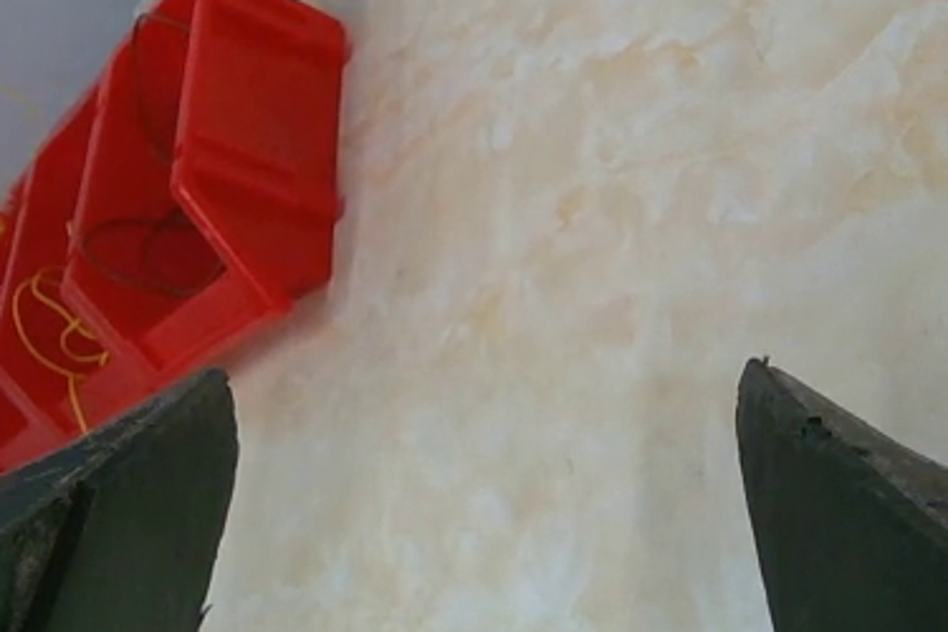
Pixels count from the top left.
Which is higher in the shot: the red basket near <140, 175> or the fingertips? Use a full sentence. In the shot, the red basket near <140, 175> appears higher than the fingertips.
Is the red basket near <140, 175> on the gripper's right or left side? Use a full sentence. The side of the gripper that the red basket near <140, 175> is on is the left.
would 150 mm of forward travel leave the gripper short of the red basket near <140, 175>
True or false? true
